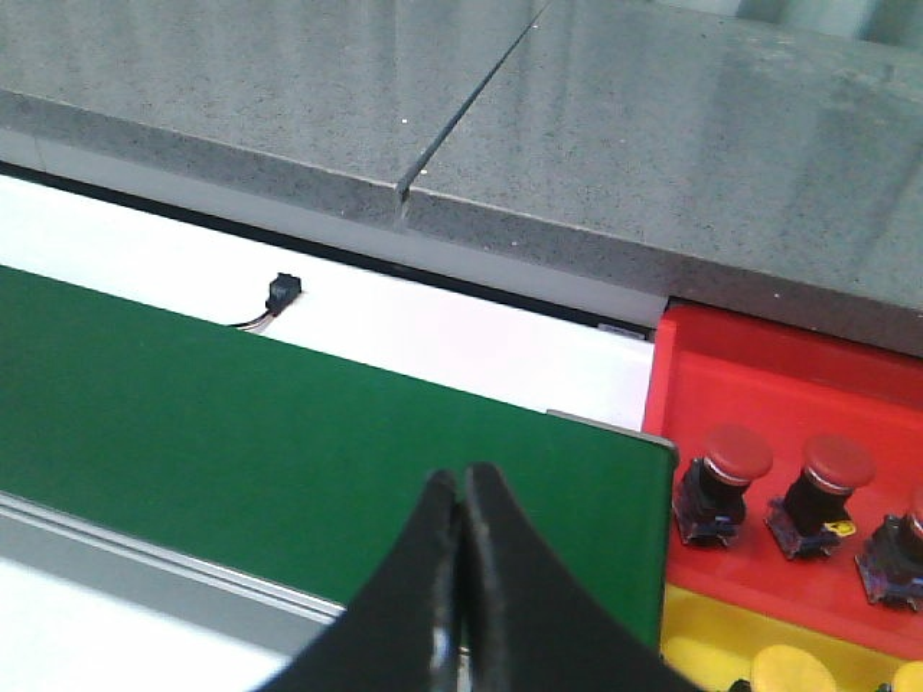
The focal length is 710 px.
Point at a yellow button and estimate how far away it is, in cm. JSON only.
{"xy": [783, 669], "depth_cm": 30.9}
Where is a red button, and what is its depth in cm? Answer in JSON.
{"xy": [739, 453], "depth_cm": 39.9}
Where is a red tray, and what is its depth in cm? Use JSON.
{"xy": [793, 385], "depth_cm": 55.7}
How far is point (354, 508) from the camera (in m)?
0.362
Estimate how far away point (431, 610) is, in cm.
7.5
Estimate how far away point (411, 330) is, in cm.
57.6
